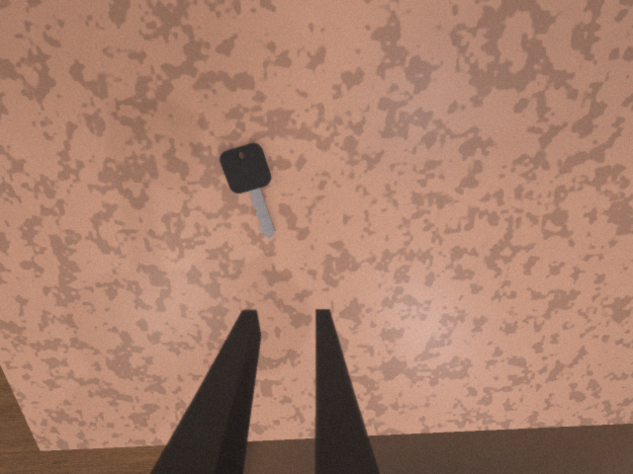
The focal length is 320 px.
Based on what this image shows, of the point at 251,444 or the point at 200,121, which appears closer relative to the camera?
the point at 200,121

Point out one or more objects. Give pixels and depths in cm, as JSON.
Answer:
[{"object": "key", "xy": [249, 179], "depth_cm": 18.5}]

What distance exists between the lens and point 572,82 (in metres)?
0.171

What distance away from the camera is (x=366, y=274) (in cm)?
20.7

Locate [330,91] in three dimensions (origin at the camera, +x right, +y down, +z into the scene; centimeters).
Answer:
(0.8, -7.8, 17.3)

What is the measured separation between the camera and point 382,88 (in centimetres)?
17.2

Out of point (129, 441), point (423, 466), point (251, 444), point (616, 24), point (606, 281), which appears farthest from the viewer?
point (251, 444)

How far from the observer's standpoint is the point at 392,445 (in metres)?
0.573

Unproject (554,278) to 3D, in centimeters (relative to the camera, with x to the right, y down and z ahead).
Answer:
(15.4, 2.7, 20.8)

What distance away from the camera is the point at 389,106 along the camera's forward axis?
0.175 metres

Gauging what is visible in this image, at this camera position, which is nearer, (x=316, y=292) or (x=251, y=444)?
(x=316, y=292)

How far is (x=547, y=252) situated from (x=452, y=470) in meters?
0.500

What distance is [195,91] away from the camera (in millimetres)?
173

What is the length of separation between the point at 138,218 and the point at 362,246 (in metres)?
0.138

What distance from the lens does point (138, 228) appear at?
0.648 ft

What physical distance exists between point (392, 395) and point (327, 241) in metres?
0.131

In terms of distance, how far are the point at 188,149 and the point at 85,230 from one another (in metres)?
0.085

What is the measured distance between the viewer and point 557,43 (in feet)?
0.542
